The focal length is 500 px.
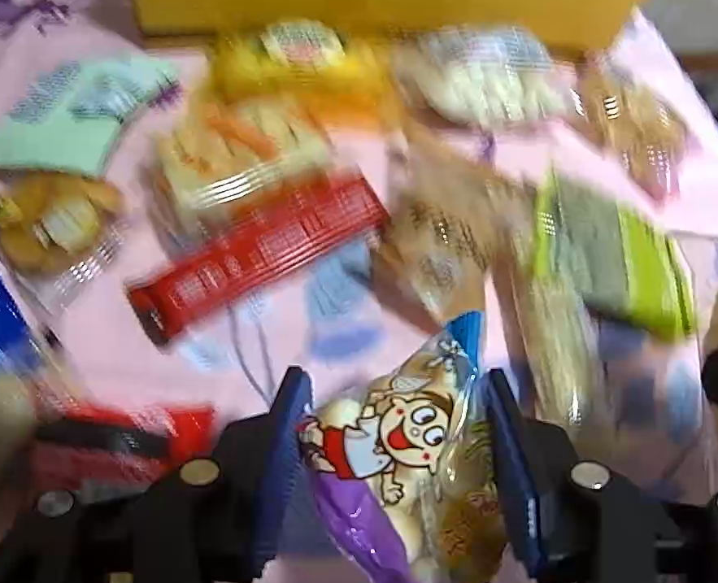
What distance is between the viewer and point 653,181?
10.41 inches

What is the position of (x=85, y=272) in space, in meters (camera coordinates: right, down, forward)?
(-0.124, -0.006, 0.203)

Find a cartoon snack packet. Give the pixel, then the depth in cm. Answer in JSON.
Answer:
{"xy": [419, 485], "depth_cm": 10.1}

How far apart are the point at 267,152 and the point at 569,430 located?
176 millimetres

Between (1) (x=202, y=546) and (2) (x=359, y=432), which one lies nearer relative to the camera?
(1) (x=202, y=546)

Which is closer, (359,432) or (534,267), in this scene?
(359,432)

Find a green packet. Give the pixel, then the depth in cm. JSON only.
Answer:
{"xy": [622, 256], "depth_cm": 22.0}

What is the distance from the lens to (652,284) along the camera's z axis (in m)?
0.22

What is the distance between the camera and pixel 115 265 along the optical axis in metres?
0.21

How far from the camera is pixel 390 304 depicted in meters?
0.22

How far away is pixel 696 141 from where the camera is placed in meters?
0.30

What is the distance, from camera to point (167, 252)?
22.1cm

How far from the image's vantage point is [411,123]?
0.27 metres

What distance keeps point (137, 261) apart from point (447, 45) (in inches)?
7.87

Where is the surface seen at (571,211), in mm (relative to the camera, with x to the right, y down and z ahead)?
(105, -39, 230)

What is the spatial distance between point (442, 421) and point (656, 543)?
0.05 m

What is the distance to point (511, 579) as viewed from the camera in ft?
0.57

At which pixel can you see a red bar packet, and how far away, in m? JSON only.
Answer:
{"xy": [264, 256], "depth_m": 0.211}

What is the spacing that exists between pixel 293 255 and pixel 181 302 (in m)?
0.05

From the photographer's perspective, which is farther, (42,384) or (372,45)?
(372,45)
